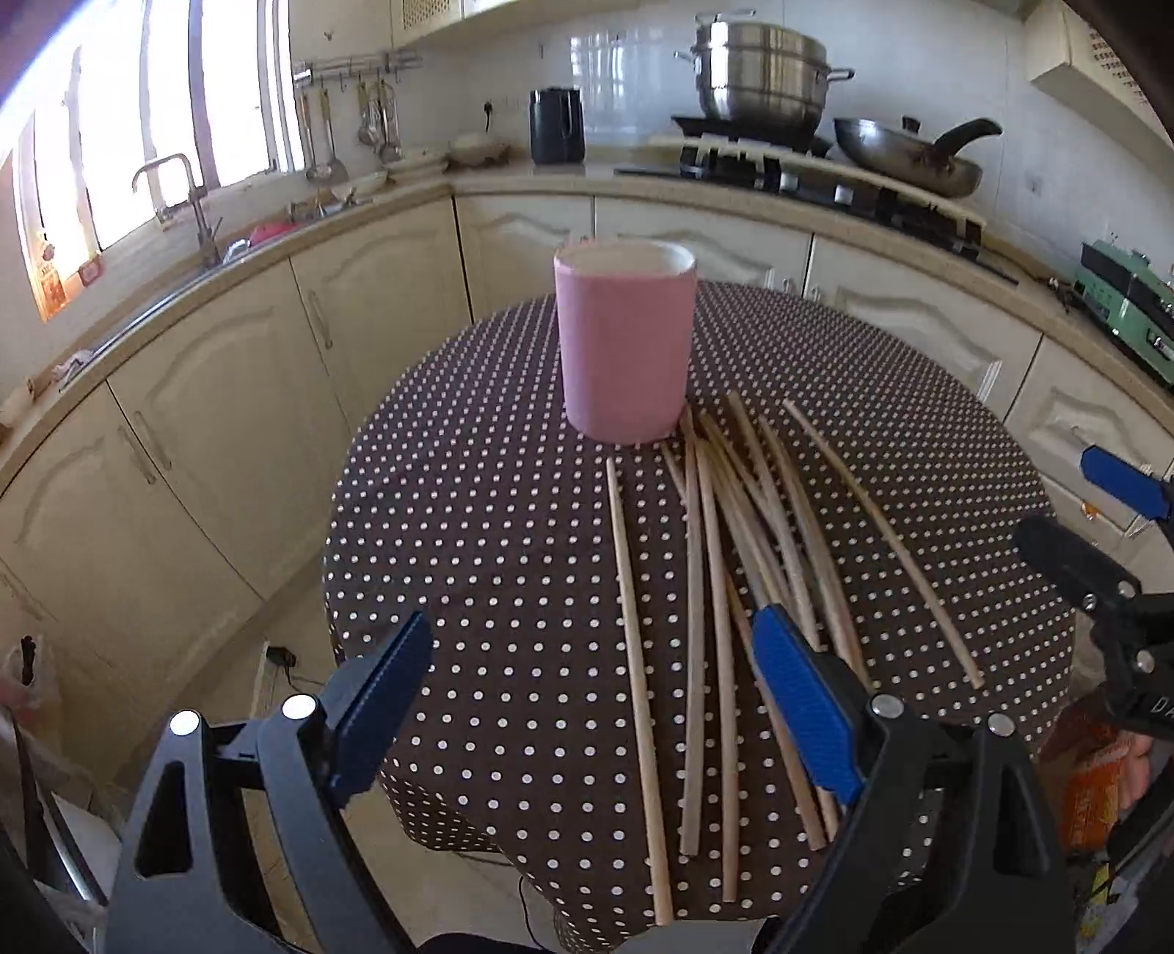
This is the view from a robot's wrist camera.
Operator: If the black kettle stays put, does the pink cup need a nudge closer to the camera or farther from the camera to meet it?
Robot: farther
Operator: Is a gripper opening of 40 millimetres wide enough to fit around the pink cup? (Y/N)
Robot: N.
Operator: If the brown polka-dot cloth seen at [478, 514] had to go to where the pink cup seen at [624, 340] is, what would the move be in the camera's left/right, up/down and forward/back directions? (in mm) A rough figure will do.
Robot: 81 right, 97 up, 1 back
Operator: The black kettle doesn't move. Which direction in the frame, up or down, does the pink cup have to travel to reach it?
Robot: up
